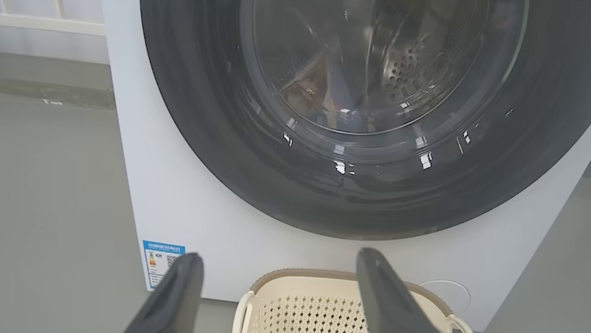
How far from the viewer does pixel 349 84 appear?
44.4 cm

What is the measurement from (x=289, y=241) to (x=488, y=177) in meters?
0.255

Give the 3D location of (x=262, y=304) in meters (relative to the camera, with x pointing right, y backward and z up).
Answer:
(-0.043, -0.497, -0.182)

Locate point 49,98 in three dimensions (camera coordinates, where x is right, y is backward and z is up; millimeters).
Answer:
(-718, -1128, 199)

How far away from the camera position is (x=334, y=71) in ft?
1.441

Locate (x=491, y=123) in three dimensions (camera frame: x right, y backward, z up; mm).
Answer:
(206, -411, 45)

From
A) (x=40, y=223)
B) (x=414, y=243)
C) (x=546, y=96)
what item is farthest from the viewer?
(x=40, y=223)

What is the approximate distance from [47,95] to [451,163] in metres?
1.148

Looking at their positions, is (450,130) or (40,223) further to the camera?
(40,223)

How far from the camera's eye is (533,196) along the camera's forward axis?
0.471m

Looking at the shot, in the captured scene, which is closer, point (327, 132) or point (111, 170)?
point (327, 132)

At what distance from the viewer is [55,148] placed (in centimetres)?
93.9

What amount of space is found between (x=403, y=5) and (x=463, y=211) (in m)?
0.227

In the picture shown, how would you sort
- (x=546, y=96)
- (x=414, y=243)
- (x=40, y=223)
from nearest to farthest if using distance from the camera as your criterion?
(x=546, y=96), (x=414, y=243), (x=40, y=223)

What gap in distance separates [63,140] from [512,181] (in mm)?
997

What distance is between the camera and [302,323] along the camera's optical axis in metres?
0.545

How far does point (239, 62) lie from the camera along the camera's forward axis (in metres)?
0.423

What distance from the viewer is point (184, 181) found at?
1.593 feet

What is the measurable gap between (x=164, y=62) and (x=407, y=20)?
0.248 m

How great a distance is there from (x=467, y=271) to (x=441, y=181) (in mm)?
187

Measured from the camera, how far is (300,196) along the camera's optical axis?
449 millimetres

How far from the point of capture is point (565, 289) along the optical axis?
72.2cm
